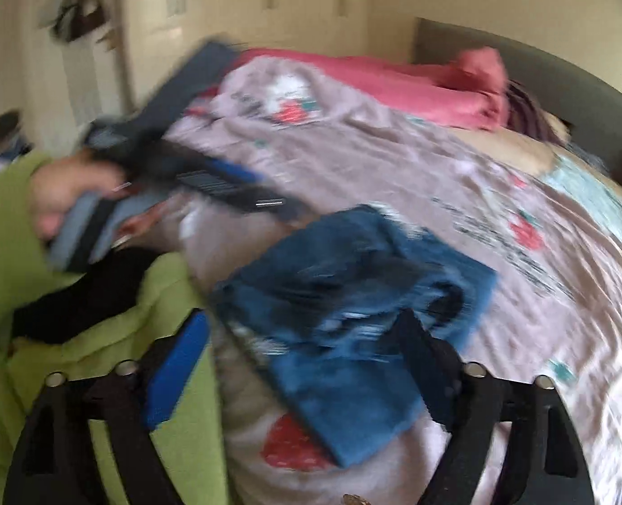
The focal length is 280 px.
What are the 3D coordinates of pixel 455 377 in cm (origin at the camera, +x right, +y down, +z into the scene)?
(4.7, 4.1, 7.4)

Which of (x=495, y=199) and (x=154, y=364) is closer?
(x=154, y=364)

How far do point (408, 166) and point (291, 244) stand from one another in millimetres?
311

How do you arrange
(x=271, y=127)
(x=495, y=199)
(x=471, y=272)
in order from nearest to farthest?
(x=471, y=272), (x=495, y=199), (x=271, y=127)

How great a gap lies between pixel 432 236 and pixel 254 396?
0.237 m

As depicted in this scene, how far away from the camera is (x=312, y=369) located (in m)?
0.199

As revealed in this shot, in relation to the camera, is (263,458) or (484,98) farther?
(484,98)

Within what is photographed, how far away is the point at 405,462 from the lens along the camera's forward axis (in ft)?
0.464

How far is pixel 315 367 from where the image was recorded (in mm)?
200

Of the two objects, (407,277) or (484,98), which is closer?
(407,277)

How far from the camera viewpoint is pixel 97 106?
5.517 ft

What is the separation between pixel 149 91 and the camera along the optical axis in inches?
61.22

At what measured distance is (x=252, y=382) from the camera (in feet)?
0.667

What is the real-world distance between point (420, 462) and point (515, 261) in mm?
279

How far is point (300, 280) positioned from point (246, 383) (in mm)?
97

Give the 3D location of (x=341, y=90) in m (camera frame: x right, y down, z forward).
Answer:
(0.081, -0.410, 0.614)

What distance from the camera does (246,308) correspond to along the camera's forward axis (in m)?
0.215

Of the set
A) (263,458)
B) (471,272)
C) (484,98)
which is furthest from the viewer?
(484,98)

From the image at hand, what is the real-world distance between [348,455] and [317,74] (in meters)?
0.764

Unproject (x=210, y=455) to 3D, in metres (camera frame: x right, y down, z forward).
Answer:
(-0.064, 0.135, 0.137)

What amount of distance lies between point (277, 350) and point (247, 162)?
33.7cm

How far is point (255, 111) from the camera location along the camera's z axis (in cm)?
59.4

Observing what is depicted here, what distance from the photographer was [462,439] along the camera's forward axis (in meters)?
0.047
